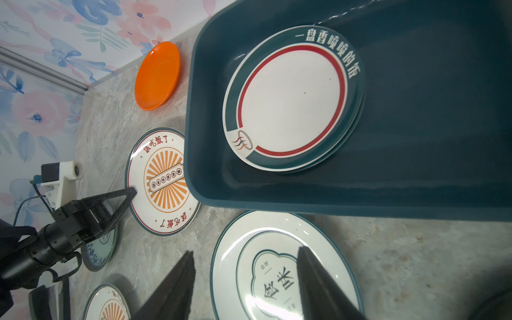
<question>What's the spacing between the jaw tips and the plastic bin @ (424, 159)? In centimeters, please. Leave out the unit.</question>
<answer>19.9</answer>
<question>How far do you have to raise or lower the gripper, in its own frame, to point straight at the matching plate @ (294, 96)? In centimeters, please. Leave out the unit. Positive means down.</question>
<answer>-5.3</answer>
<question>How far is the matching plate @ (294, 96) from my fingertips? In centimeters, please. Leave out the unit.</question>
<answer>19.8</answer>
